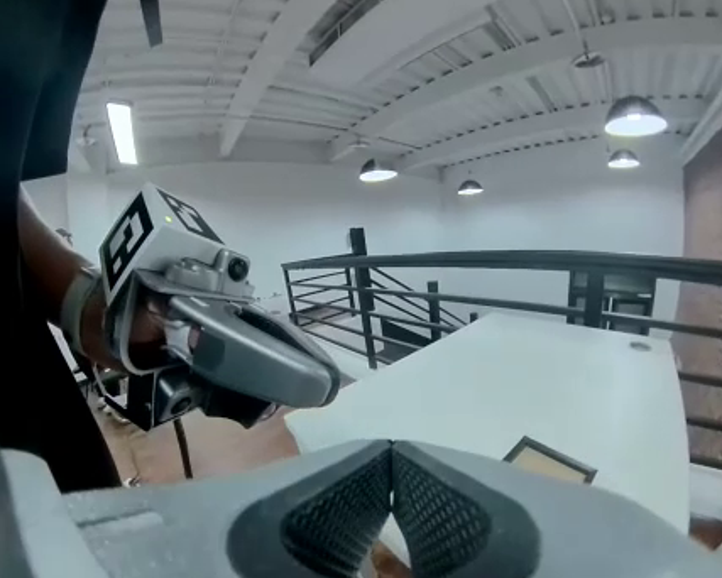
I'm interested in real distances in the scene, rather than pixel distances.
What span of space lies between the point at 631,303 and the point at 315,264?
598.4 centimetres

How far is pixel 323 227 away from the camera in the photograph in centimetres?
434.6

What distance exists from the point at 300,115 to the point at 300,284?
90.75 inches

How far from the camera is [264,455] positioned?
1290 mm

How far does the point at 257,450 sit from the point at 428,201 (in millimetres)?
5872

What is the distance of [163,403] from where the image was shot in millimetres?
141

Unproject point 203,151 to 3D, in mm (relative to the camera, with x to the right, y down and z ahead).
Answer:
(-2207, -1923, 3144)

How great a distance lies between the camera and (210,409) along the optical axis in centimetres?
17.2

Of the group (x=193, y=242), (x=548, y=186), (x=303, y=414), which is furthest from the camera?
(x=548, y=186)

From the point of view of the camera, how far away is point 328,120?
3392 mm

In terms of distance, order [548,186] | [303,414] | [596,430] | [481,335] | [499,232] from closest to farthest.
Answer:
[596,430], [303,414], [481,335], [548,186], [499,232]

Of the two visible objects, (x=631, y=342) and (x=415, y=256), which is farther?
(x=415, y=256)

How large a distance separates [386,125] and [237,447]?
376.5 cm

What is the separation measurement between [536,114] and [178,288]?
4.942 metres

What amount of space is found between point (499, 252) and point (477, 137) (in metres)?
4.133

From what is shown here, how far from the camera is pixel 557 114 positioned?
2.809 meters

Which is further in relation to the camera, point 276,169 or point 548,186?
point 548,186

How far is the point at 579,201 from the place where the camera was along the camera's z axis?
12.989ft

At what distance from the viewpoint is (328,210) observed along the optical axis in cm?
437.2

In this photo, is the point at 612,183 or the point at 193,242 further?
the point at 612,183

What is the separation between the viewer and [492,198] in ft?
17.490

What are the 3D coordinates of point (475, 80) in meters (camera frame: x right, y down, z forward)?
(1.102, -2.182, 2.090)

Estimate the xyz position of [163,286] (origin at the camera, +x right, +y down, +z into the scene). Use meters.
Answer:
(-0.124, -0.004, 0.143)
